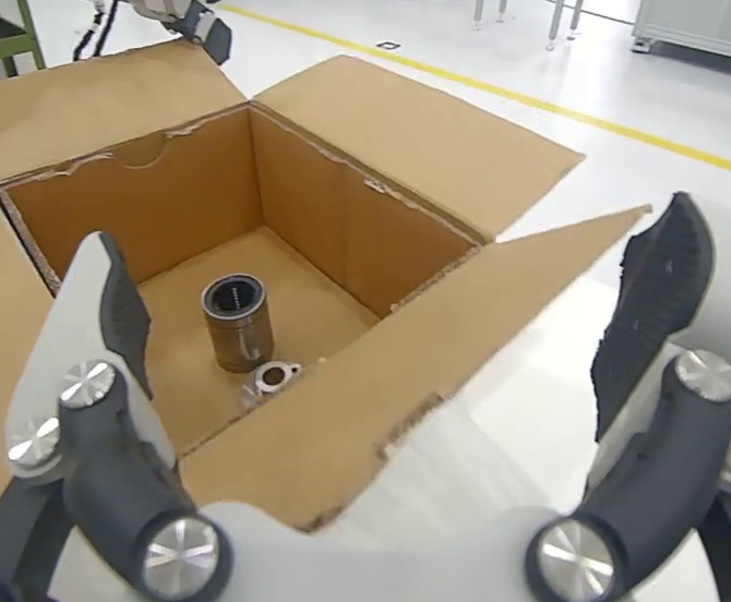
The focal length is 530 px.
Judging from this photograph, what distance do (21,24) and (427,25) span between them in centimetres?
268.3

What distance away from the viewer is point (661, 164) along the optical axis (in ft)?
6.65

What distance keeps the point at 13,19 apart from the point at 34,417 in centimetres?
198.1

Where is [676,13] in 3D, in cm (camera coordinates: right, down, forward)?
(196.3, -178.3, 284.9)

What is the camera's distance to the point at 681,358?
77 mm

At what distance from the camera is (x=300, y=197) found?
51.3 centimetres

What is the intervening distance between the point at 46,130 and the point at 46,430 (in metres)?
0.44

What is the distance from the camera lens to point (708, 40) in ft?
9.21

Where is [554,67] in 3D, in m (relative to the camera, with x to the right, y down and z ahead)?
(1.119, -1.380, 2.858)

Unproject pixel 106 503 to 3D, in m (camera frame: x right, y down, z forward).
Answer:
(-0.034, 0.026, 0.074)

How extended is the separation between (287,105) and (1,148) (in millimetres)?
236

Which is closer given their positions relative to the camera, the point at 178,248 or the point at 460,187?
the point at 460,187

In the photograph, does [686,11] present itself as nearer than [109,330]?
No

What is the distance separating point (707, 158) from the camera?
206.4 cm

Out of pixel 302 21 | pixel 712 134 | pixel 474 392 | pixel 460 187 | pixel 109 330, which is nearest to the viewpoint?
pixel 109 330

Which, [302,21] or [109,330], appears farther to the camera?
[302,21]

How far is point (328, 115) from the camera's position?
0.46 meters

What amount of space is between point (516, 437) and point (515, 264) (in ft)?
0.76

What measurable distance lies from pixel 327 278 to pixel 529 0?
14.613 ft

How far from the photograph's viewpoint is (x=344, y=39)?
10.462 feet

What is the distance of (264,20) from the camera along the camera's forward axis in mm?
3504

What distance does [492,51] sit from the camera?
3.05 m

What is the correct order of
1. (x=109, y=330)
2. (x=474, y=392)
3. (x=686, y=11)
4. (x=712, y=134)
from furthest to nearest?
(x=686, y=11), (x=712, y=134), (x=474, y=392), (x=109, y=330)
